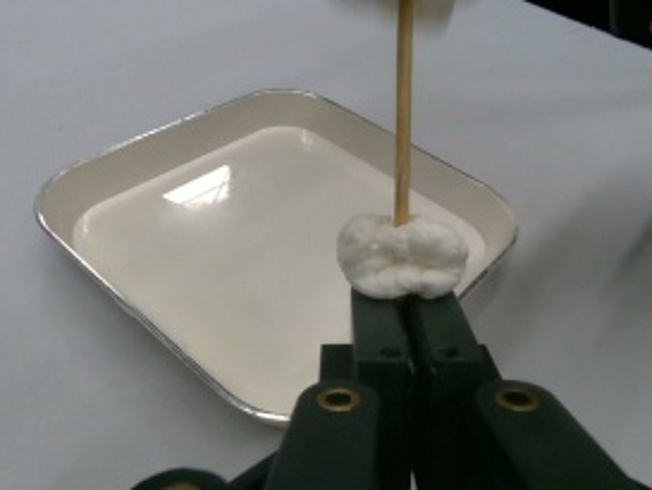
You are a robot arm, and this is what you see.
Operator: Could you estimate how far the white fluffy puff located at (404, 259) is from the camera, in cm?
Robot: approximately 9.7 cm
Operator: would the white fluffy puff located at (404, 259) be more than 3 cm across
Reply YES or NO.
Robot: NO
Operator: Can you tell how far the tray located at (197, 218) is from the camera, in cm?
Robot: approximately 21.8 cm
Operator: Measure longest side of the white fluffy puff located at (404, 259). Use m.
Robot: approximately 0.025 m
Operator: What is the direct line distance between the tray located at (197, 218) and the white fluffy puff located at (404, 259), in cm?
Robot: approximately 14.3 cm
